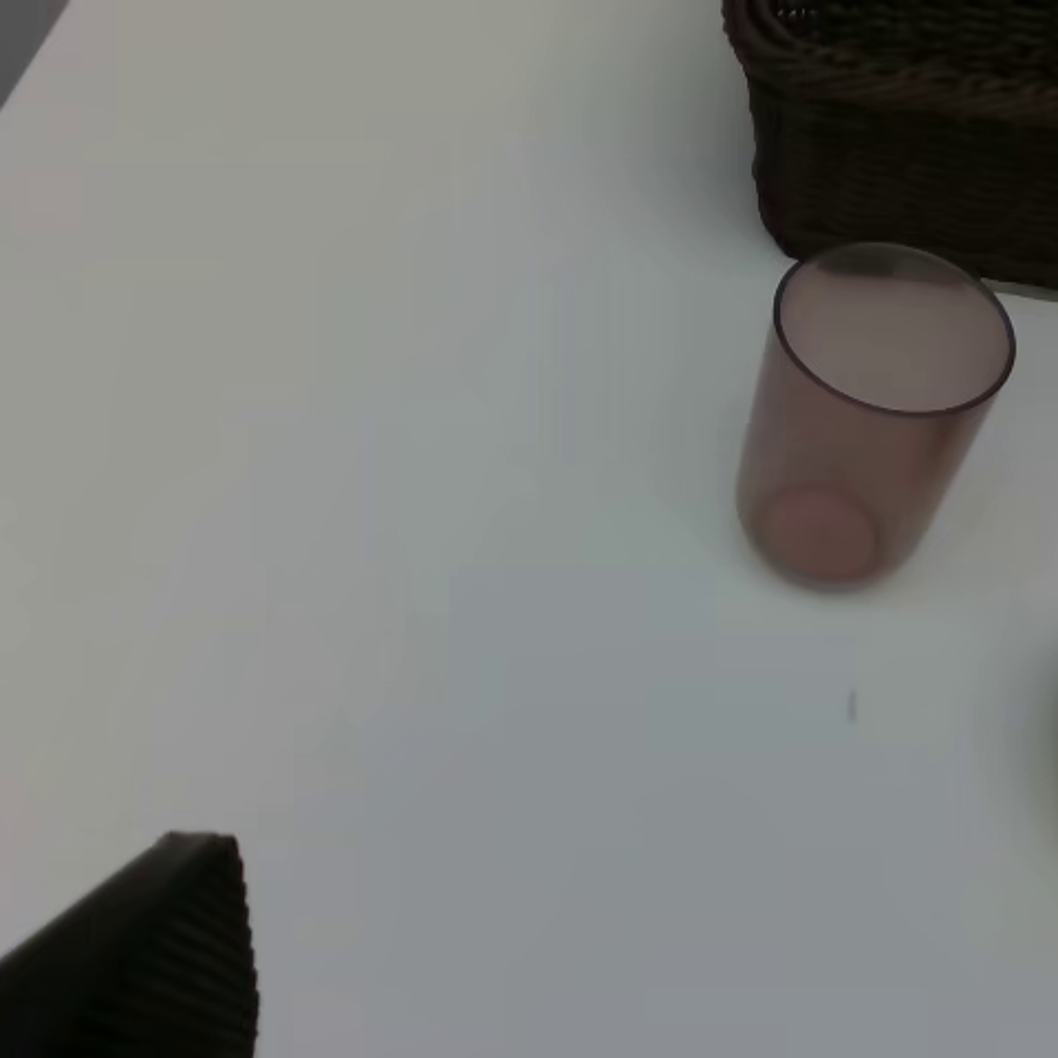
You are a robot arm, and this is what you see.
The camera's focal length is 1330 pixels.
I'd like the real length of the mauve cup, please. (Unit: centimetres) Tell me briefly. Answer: About 10.9cm.
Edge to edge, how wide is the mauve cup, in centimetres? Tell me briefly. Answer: 6.5cm
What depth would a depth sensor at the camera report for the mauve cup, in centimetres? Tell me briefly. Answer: Approximately 35.5cm.
